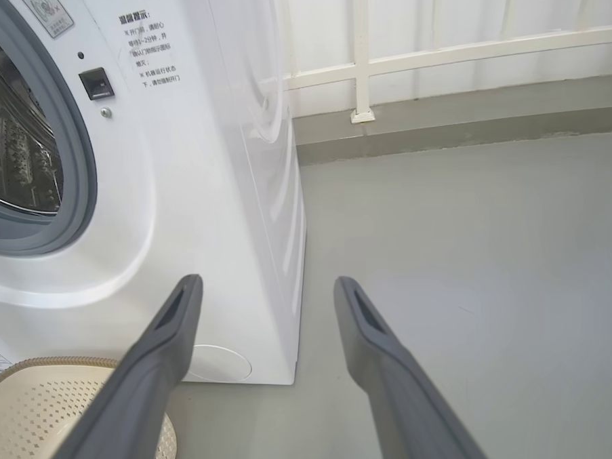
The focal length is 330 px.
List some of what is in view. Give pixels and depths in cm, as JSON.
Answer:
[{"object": "basket", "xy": [27, 421], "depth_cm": 43.4}, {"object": "white railing", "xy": [467, 48], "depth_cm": 93.3}]

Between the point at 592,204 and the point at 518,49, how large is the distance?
47.3 cm

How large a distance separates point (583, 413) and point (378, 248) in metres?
0.381

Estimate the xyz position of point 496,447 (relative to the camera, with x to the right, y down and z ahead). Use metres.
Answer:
(0.222, 0.254, 0.410)

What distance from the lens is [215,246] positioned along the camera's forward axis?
313 millimetres

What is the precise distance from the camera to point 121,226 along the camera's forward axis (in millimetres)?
326

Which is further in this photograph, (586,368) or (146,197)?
(586,368)

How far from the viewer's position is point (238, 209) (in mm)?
286

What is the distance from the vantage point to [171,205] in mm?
284

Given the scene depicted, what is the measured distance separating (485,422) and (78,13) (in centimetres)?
58.6

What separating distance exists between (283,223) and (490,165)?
65.8 centimetres

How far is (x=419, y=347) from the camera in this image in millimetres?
524

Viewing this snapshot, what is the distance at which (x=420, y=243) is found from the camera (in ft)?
2.309

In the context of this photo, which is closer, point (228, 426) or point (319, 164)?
point (228, 426)

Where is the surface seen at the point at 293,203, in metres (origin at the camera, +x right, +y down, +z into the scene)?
(-0.021, -0.046, 0.585)

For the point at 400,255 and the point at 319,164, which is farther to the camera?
the point at 319,164

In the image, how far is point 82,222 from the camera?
1.062 ft

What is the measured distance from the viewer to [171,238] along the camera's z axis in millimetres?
309
